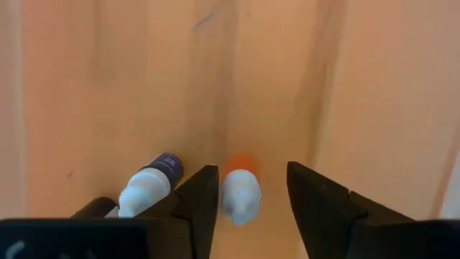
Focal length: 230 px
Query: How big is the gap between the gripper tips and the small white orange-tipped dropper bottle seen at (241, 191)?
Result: ~18 mm.
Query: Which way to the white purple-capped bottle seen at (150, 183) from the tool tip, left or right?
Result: Left.
